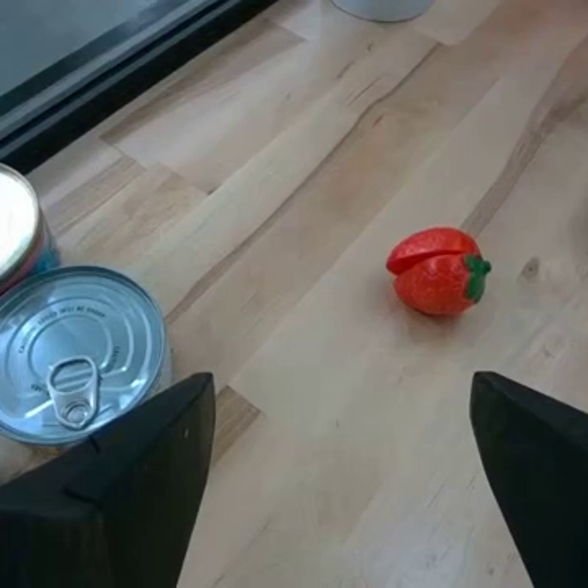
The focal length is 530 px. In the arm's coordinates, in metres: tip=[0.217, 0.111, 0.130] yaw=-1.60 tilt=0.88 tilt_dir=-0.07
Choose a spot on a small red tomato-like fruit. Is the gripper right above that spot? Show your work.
Small red tomato-like fruit: pixel (441, 239)
Going straight down, the gripper lands at: (307, 508)
Gap right in the image ~ 0.066 m
Gap up in the image ~ 0.122 m
Image right, in the arm's axes = (cos(yaw), sin(yaw)) = (cos(-1.60), sin(-1.60)) = (-0.029, -1.000)
Image up, in the arm's axes = (-sin(yaw), cos(yaw)) = (1.000, -0.029)
Move = gap right * image right + gap up * image up = 0.066 * (-0.029, -1.000) + 0.122 * (1.000, -0.029) = (0.120, -0.070) m
Goal = tip + move = (0.217, 0.111) + (0.120, -0.070) = (0.337, 0.041) m
Distance to move = sqrt(0.120**2 + (-0.070)**2) = 0.139 m
Lined up (within 0.02 m)? 0.139 >= 0.02, so no
